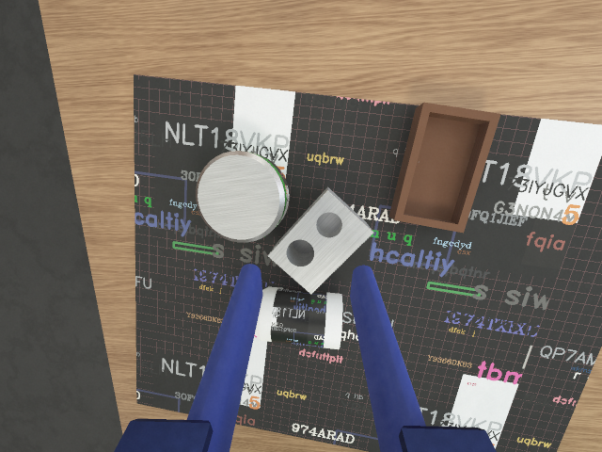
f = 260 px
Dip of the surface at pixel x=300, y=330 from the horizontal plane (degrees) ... 4
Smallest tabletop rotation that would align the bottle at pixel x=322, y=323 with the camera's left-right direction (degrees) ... 3
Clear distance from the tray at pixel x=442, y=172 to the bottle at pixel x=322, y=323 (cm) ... 8.8
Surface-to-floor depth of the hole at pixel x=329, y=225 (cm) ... 1.8
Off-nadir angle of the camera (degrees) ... 13
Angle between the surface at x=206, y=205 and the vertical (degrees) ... 90
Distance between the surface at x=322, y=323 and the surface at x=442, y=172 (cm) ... 17.7
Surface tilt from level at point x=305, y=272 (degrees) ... 0
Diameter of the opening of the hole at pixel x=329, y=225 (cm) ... 2.2
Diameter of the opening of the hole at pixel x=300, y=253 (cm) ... 2.4
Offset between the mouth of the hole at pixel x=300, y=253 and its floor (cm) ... 3.8
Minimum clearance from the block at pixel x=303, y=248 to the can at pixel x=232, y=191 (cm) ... 1.2
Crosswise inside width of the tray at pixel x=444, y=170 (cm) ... 4.9
